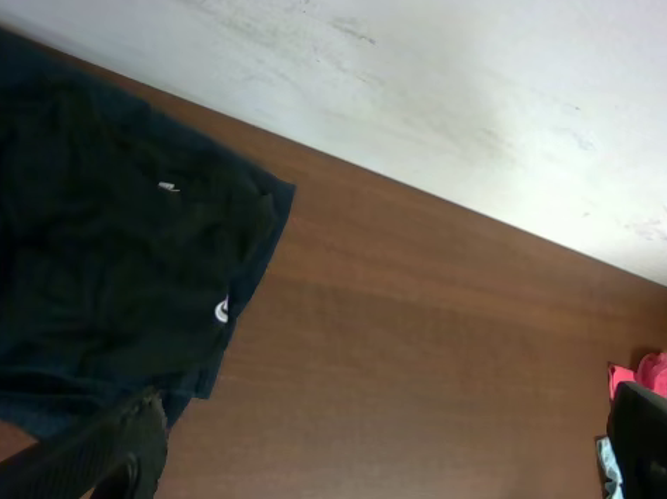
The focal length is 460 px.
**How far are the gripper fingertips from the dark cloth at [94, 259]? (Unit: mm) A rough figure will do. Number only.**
289

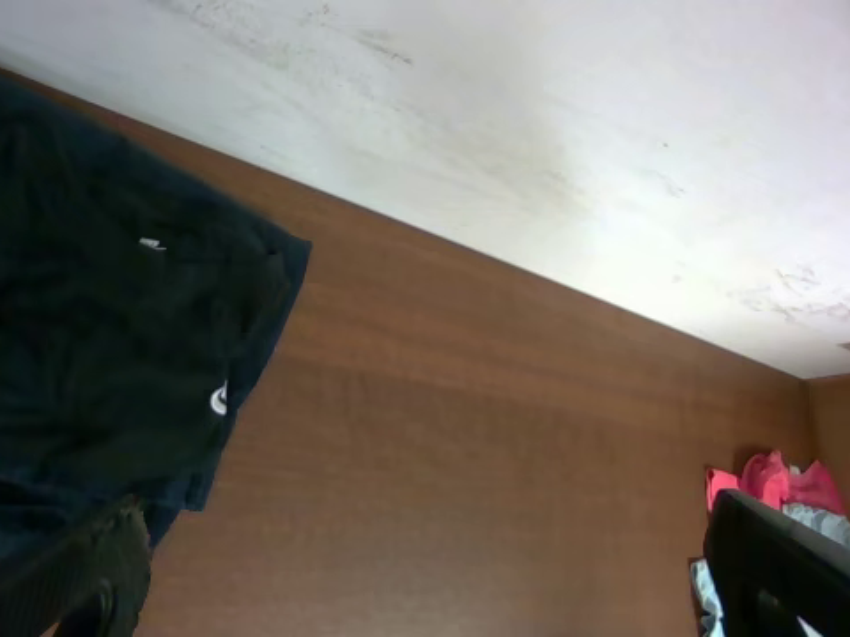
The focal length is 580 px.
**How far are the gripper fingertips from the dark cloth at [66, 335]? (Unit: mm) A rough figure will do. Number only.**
290

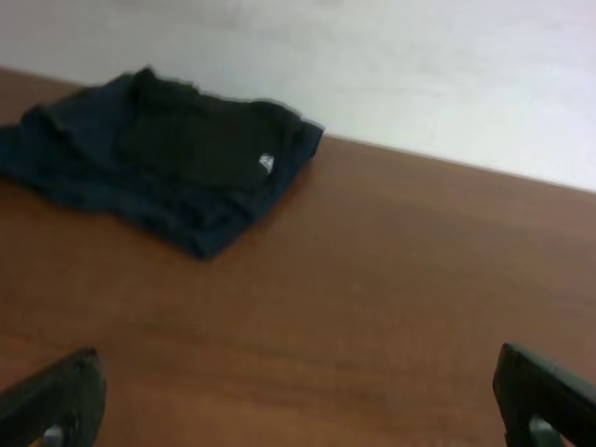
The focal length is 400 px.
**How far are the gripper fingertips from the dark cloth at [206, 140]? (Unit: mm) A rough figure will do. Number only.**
334

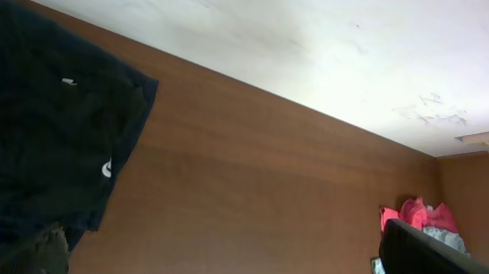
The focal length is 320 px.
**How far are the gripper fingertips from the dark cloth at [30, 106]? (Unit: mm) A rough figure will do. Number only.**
297

